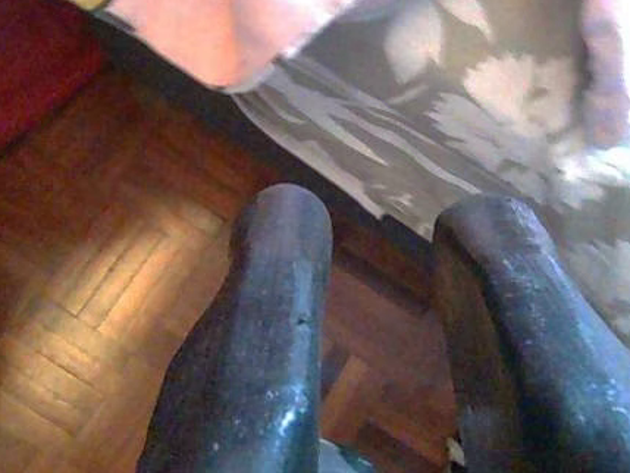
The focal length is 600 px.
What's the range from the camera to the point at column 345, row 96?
~307 millimetres.

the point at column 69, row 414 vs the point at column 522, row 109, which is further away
The point at column 69, row 414.

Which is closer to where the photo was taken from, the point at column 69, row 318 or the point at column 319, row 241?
The point at column 319, row 241.

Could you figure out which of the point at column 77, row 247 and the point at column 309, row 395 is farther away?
The point at column 77, row 247.

